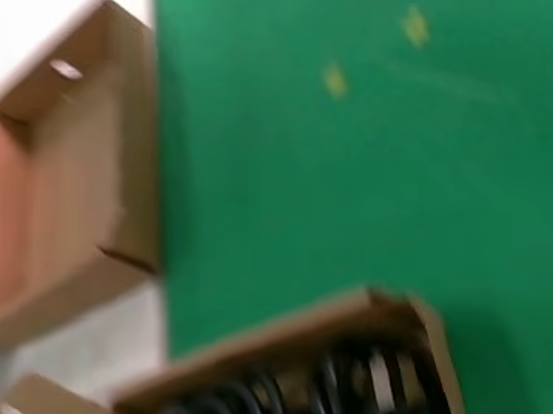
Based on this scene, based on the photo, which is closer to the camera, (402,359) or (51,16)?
(402,359)

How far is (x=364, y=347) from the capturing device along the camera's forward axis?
261 mm

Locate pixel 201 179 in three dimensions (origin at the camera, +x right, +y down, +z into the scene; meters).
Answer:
(-0.053, -0.019, 0.421)

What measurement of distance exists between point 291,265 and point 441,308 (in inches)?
3.59

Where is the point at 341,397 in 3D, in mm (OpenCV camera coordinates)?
(26, 78, 248)

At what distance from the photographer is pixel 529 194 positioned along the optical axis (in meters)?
0.281

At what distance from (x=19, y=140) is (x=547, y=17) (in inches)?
18.31

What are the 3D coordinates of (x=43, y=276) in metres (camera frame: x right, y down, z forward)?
(-0.198, 0.059, 0.495)

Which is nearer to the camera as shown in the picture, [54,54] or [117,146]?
[117,146]

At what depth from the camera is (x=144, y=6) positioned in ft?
1.810

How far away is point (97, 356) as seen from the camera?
1.381 feet

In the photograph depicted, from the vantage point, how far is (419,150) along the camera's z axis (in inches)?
12.79

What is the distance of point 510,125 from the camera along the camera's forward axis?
299 millimetres

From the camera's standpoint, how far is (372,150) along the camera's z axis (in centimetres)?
34.3

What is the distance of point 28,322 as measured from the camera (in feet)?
1.444

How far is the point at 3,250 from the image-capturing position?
509 mm

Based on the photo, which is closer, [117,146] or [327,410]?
[327,410]

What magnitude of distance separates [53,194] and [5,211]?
0.156ft

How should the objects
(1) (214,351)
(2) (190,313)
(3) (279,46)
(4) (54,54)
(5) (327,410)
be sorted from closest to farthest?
(5) (327,410), (1) (214,351), (2) (190,313), (3) (279,46), (4) (54,54)

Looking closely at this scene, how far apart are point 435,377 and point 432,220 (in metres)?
0.083

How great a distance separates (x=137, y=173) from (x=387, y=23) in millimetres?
190

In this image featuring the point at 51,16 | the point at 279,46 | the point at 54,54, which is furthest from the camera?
the point at 51,16

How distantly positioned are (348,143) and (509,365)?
0.151m
